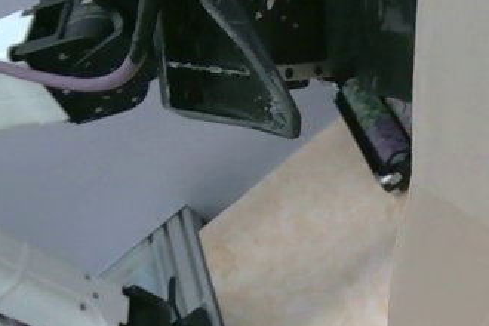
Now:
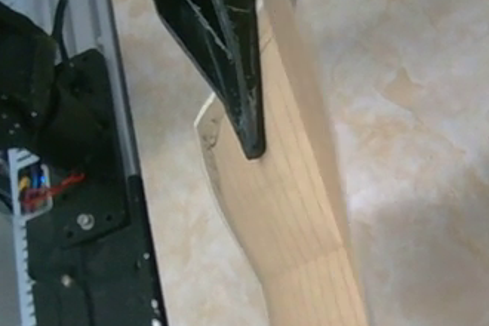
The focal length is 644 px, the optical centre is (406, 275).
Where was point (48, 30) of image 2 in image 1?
[165, 299]
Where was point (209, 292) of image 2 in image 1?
out of view
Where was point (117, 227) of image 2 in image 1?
out of view
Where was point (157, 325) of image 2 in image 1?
out of view
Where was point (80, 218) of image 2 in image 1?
out of view
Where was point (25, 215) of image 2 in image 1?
out of view
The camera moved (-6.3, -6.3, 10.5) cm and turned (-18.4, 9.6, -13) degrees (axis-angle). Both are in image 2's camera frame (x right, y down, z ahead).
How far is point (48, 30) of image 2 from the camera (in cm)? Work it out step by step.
In image 1: (165, 299)
Lens distortion: too large to triangulate
Estimated depth ≈ 64.8 cm
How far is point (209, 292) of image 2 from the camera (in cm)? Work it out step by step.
In image 1: out of view, so can't triangulate
Estimated depth ≈ 51.7 cm
